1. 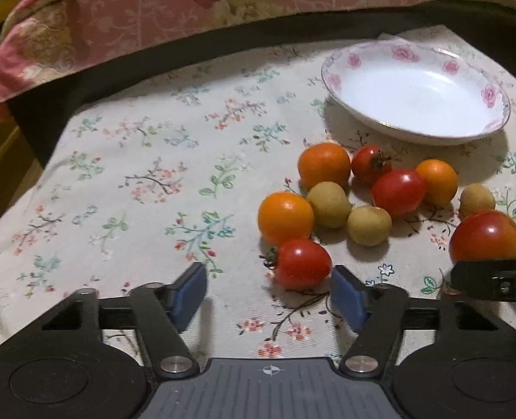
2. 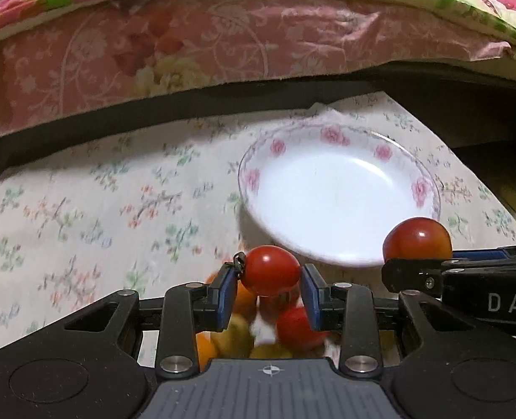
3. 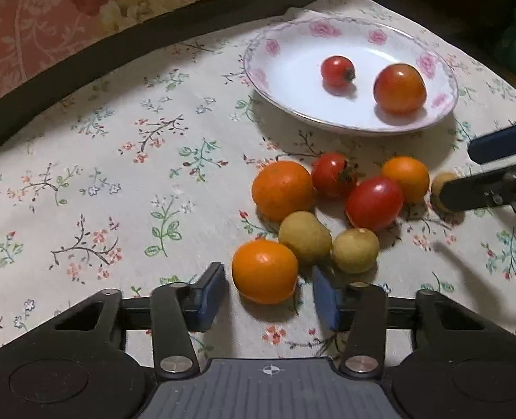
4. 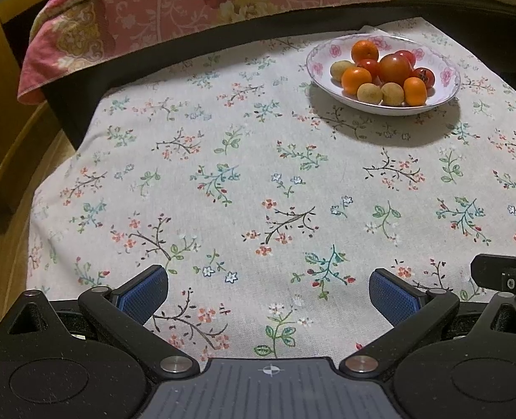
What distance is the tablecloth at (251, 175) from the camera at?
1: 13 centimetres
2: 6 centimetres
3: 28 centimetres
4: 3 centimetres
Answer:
3
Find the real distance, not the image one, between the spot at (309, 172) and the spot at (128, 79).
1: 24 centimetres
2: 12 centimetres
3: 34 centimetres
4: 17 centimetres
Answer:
3
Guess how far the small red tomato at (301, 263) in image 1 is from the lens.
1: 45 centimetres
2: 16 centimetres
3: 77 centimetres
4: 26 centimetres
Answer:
2
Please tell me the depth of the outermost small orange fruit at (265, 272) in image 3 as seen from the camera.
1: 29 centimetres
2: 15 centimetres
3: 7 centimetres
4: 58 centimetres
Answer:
2
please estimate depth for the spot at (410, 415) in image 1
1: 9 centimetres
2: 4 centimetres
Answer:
2
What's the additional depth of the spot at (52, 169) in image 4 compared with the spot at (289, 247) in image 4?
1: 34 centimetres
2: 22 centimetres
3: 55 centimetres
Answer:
3
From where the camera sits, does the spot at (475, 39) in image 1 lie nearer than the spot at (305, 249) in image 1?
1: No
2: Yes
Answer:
1
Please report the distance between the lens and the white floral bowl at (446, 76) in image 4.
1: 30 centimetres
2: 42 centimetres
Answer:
1
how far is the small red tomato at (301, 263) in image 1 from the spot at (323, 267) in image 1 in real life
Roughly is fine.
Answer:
1 centimetre.
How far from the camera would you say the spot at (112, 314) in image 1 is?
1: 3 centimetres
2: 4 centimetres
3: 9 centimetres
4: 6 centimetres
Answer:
3
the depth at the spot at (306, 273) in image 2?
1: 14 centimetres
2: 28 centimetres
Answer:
1
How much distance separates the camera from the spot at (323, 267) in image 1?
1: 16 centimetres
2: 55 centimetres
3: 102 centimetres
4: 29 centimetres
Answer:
1
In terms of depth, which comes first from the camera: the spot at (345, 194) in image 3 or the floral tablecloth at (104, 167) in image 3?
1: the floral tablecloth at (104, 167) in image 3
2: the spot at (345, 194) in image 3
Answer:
2
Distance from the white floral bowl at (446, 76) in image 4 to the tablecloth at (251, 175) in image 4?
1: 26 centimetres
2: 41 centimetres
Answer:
1
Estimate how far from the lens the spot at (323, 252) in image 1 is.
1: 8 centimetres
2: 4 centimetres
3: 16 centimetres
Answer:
3
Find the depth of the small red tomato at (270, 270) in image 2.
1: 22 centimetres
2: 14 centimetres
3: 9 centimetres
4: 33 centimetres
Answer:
2
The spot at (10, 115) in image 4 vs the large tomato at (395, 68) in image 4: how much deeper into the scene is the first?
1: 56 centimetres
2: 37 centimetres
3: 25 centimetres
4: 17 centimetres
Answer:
2
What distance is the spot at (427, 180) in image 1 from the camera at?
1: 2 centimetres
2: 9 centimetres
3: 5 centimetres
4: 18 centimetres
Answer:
4
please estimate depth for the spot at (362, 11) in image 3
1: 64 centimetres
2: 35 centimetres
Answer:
2
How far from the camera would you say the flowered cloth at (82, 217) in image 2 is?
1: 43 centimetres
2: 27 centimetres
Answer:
2
